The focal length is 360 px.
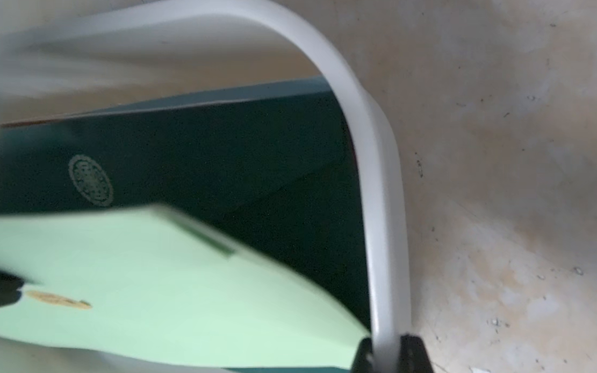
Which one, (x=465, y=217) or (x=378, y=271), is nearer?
(x=378, y=271)

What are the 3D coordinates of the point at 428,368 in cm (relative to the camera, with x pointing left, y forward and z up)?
(-2.7, 7.4, -3.5)

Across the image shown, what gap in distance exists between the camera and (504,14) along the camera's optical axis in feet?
0.448

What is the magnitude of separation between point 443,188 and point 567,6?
0.089 metres

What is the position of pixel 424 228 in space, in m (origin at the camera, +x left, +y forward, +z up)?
(-0.058, 0.157, -0.018)

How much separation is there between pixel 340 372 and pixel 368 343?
0.099m

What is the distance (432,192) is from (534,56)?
70mm

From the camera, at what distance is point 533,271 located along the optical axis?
13.9 centimetres

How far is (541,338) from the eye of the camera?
0.460 feet

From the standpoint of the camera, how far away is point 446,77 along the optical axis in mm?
149

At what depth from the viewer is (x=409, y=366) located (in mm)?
75

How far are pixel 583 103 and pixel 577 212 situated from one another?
4.2 centimetres

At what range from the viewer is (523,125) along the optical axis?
0.137 meters

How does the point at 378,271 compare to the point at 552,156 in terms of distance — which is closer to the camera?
the point at 378,271

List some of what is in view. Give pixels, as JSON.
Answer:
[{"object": "storage box", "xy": [373, 150]}]

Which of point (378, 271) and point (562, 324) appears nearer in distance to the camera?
point (378, 271)

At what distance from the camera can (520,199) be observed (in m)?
0.139

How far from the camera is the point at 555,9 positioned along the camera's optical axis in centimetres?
12.8
